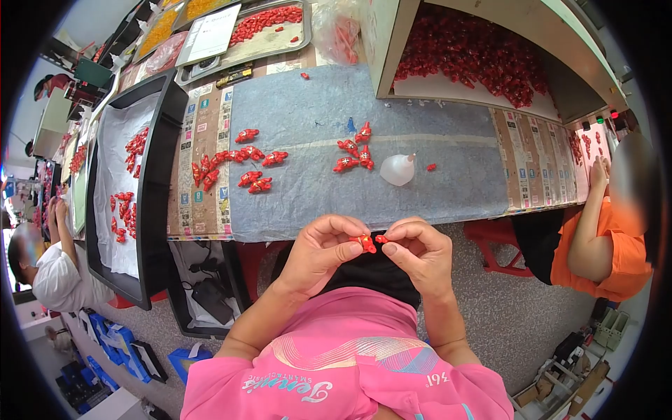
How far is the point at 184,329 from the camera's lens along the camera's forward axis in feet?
1.78

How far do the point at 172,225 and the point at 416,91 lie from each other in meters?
0.52

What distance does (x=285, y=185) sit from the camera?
329 mm

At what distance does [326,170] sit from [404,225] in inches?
5.97

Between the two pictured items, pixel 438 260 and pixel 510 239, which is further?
pixel 510 239

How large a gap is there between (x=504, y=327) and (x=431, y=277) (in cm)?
149.4

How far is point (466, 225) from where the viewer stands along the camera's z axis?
38.94 inches

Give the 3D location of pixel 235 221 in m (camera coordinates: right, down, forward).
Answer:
(-0.158, 0.015, 0.332)

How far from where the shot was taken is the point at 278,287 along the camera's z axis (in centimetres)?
26.6

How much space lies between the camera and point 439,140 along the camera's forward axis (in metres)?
0.32

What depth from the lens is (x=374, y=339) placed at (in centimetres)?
24.5

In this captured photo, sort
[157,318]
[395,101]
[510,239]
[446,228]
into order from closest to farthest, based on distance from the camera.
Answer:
[395,101]
[510,239]
[446,228]
[157,318]

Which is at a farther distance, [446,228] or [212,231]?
[446,228]

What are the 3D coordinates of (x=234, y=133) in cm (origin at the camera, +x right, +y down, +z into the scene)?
(-17.0, -14.1, 33.5)

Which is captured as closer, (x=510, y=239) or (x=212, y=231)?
(x=212, y=231)

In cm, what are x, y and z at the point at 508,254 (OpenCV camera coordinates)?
(108.2, 25.3, 97.2)

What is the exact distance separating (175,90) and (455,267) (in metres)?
1.31

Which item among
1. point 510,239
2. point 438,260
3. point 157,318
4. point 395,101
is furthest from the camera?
point 157,318

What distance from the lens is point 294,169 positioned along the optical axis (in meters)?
0.33

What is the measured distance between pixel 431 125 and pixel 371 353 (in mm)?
357

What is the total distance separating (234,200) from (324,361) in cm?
27.5

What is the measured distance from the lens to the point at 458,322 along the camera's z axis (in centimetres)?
29.4

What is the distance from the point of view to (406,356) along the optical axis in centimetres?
21.7
